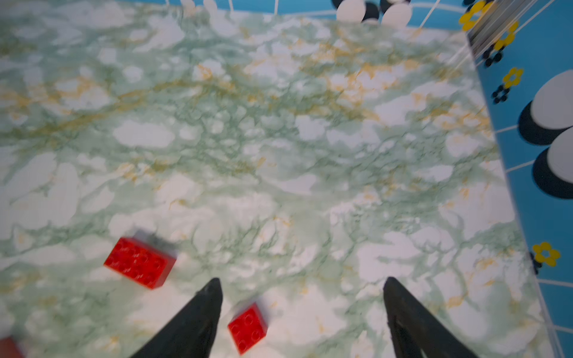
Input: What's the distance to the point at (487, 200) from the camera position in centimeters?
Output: 29.6
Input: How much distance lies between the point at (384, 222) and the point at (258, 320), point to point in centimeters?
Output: 19.4
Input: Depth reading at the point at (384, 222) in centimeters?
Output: 27.7
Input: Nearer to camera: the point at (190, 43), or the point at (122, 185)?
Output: point at (122, 185)
